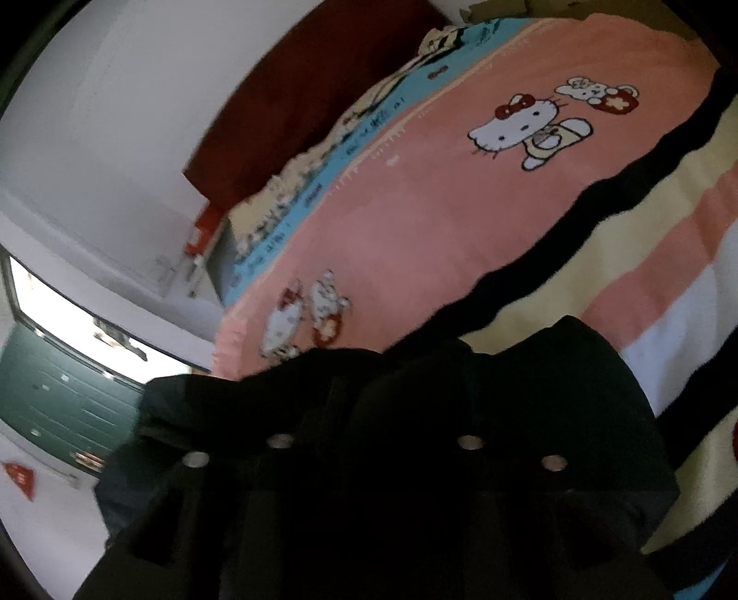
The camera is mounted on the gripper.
(1) Find which of the point at (421, 81) and the point at (516, 92) lies farther from the camera.
[A] the point at (516, 92)
[B] the point at (421, 81)
Solution: [B]
(2) Find which of the point at (174, 130) and the point at (578, 294) lies farther from the camera.
[A] the point at (578, 294)
[B] the point at (174, 130)
Solution: [B]
(3) Find which of the point at (192, 365) and the point at (390, 275) lies farther from the camera.
[A] the point at (192, 365)
[B] the point at (390, 275)
Solution: [A]
(4) Tell me how far into the scene the point at (485, 351) sits, measured from the camera.
[A] 5.1 cm
[B] 10.5 cm
[C] 2.5 cm
[D] 21.5 cm
Solution: [D]
